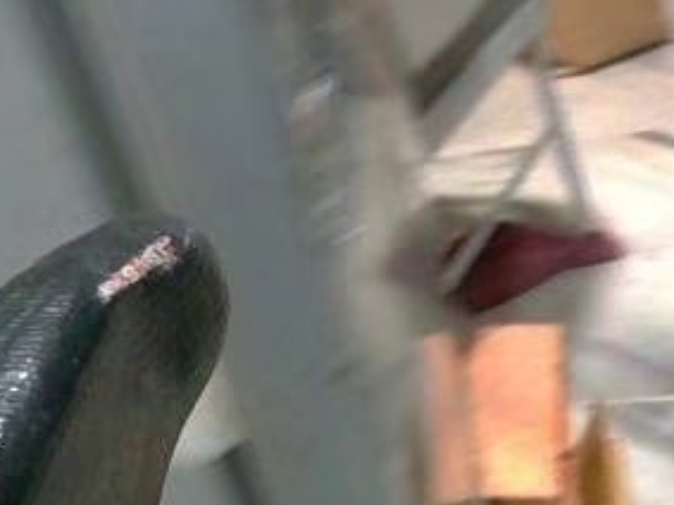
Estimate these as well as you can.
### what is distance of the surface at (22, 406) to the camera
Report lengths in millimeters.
About 67mm.

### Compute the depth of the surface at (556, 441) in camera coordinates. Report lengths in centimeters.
About 80.8cm.

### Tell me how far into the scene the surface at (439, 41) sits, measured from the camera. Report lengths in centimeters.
About 97.2cm.

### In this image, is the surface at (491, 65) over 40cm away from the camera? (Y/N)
Y.

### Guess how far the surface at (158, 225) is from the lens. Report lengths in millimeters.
About 95mm.

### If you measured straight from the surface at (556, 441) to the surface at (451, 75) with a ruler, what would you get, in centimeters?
About 35.5cm.

